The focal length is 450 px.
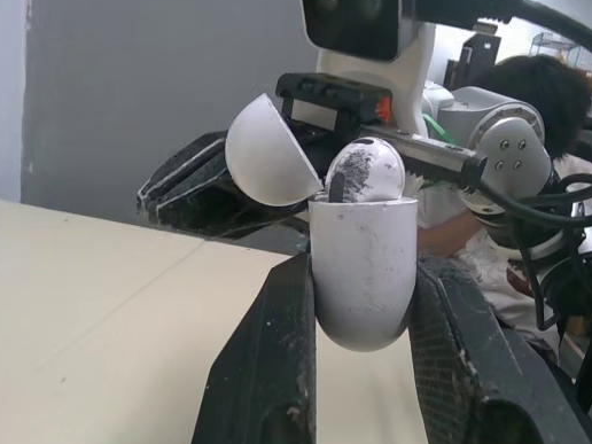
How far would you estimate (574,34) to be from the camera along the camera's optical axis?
0.460ft

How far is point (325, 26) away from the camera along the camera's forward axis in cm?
16.0

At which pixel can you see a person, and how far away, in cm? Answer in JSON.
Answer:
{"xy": [546, 87], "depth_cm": 76.9}

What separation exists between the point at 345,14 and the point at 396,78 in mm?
29

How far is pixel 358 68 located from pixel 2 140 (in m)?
0.807

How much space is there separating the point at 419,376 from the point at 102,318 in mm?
394

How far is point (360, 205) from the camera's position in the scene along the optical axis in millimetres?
78

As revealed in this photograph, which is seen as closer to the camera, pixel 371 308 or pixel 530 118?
pixel 371 308

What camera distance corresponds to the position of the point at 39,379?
31.7 cm

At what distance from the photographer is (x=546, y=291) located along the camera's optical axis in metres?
0.302

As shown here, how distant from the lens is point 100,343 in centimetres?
37.2

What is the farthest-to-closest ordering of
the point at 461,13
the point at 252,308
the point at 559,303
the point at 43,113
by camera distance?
1. the point at 43,113
2. the point at 559,303
3. the point at 461,13
4. the point at 252,308

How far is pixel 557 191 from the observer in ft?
0.869

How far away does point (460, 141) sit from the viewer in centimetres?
23.3

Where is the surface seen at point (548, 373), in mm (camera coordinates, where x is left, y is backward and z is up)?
(-35, -60, -21)

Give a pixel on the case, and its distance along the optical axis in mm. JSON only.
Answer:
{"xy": [360, 261], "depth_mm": 80}

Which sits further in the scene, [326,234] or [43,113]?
[43,113]

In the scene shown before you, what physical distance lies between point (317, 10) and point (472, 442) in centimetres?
14.7

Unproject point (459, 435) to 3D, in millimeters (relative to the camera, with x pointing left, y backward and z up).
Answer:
(-23, -61, -30)
